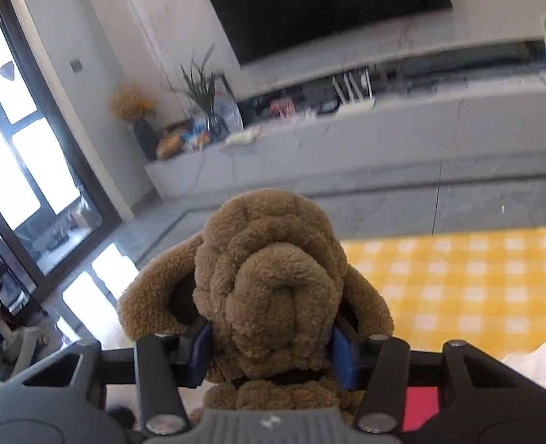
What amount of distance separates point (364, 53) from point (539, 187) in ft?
3.539

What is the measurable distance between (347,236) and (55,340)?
163.4 centimetres

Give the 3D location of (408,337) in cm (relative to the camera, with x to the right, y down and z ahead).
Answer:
(17.8, 15.1, 43.4)

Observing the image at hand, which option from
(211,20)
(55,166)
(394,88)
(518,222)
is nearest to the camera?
(518,222)

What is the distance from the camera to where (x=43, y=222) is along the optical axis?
259.0cm

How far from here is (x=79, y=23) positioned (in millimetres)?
2175

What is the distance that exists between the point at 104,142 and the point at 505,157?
2.624 meters

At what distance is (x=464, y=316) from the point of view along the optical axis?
0.417 meters

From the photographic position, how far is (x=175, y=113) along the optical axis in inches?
97.90

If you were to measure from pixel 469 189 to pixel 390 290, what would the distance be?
1046mm

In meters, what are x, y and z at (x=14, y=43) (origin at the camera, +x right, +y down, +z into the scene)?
(-1.935, -1.363, 1.931)

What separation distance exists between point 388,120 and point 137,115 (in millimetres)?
1773

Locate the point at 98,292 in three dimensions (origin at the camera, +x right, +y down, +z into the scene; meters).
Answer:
(-1.026, 0.408, 1.913)

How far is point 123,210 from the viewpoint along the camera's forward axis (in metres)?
2.709

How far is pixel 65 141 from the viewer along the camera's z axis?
7.878 ft

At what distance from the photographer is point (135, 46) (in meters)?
2.265

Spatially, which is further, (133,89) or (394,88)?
(133,89)

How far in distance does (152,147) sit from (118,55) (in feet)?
2.631

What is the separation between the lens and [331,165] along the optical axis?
6.225 feet

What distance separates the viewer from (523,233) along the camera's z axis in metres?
0.478

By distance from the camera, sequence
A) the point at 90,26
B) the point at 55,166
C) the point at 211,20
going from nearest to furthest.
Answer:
the point at 211,20
the point at 90,26
the point at 55,166

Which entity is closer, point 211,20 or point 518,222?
point 518,222

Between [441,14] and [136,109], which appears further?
[136,109]
